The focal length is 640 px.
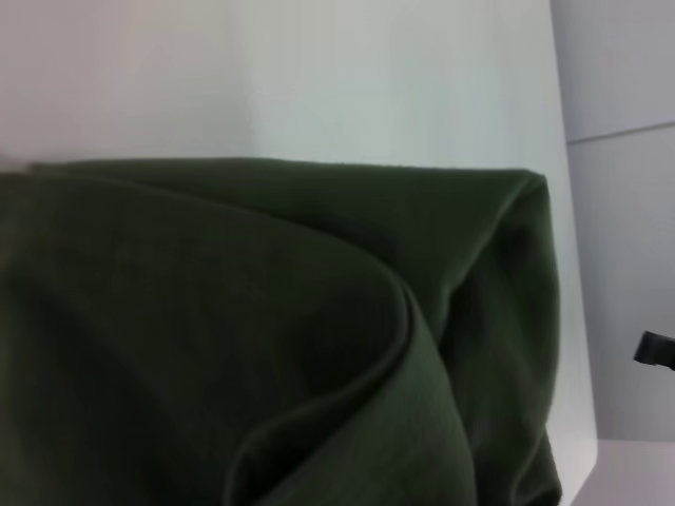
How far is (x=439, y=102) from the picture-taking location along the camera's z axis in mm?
471

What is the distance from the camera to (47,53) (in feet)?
0.69

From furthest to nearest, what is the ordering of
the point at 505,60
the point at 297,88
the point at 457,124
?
the point at 505,60 > the point at 457,124 > the point at 297,88

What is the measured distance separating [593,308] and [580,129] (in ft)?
0.72

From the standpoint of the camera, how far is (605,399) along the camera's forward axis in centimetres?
79.8

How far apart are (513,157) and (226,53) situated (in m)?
0.39

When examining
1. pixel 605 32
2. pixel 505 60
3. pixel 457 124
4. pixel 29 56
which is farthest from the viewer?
pixel 605 32

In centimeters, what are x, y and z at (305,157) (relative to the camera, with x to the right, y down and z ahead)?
(-1.2, -5.0, 32.3)

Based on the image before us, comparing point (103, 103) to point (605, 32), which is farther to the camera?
point (605, 32)

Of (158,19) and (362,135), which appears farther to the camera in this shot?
(362,135)

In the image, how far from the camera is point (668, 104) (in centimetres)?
72.7

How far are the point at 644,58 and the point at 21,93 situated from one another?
0.72m

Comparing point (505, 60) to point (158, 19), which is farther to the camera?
point (505, 60)

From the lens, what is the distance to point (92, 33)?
22.5 centimetres

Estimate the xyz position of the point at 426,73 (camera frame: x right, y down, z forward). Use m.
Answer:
(0.068, -0.130, 0.456)

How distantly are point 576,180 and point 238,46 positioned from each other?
609 mm

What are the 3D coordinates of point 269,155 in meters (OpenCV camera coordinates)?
(-0.028, -0.047, 0.300)

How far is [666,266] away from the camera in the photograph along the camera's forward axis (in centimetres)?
74.6

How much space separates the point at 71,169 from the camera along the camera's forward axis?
0.21 meters

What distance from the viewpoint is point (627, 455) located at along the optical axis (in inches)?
31.90

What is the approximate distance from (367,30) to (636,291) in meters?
0.54

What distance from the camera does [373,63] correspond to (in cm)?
39.2

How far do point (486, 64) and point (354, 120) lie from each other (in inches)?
9.79
